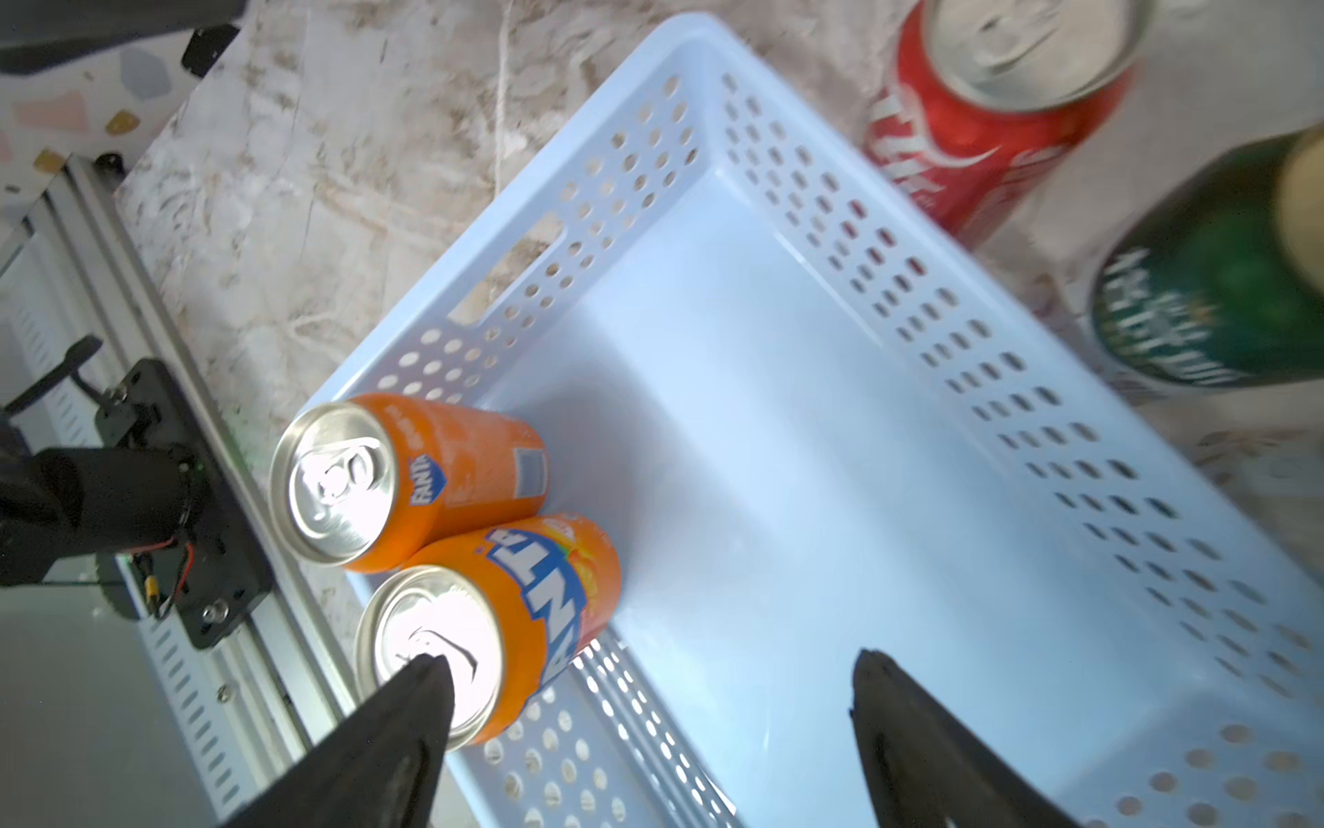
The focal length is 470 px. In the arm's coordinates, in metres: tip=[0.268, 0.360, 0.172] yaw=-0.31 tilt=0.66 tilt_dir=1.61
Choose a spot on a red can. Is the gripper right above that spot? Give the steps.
Red can: pixel (1009, 76)
Where the gripper would land: (729, 564)
Error right in the image ≈ 0.091 m
Error up in the image ≈ 0.140 m
Image right, in the arm's axes = (cos(yaw), sin(yaw)) = (cos(-0.31), sin(-0.31)) = (0.952, -0.305)
Image up, in the arm's axes = (-sin(yaw), cos(yaw)) = (0.305, 0.952)
Move = error right * image right + error up * image up = 0.091 * (0.952, -0.305) + 0.140 * (0.305, 0.952) = (0.129, 0.106) m
Goal = tip + move = (0.268, 0.360) + (0.129, 0.106) = (0.397, 0.466) m
Length of the move = sqrt(0.129^2 + 0.106^2) = 0.167 m
Lined up (within 0.02 m)? 0.167 >= 0.02, so no
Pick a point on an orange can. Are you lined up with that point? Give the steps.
Orange can: pixel (503, 599)
Where the gripper would land: (729, 564)
Error right in the image ≈ -0.061 m
Error up in the image ≈ 0.003 m
Image right, in the arm's axes = (cos(yaw), sin(yaw)) = (cos(-0.31), sin(-0.31)) = (0.952, -0.305)
Image up, in the arm's axes = (-sin(yaw), cos(yaw)) = (0.305, 0.952)
Move = error right * image right + error up * image up = -0.061 * (0.952, -0.305) + 0.003 * (0.305, 0.952) = (-0.057, 0.021) m
Goal = tip + move = (0.268, 0.360) + (-0.057, 0.021) = (0.211, 0.381) m
Length of the move = sqrt((-0.057)^2 + 0.021^2) = 0.061 m
Lined up (within 0.02 m)? 0.061 >= 0.02, so no
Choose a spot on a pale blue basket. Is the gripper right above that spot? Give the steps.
Pale blue basket: pixel (852, 467)
Where the gripper would land: (729, 564)
Error right in the image ≈ 0.061 m
Error up in the image ≈ 0.046 m
Image right, in the arm's axes = (cos(yaw), sin(yaw)) = (cos(-0.31), sin(-0.31)) = (0.952, -0.305)
Image up, in the arm's axes = (-sin(yaw), cos(yaw)) = (0.305, 0.952)
Move = error right * image right + error up * image up = 0.061 * (0.952, -0.305) + 0.046 * (0.305, 0.952) = (0.072, 0.025) m
Goal = tip + move = (0.268, 0.360) + (0.072, 0.025) = (0.340, 0.385) m
Length of the move = sqrt(0.072^2 + 0.025^2) = 0.076 m
Lined up (within 0.02 m)? 0.076 >= 0.02, so no
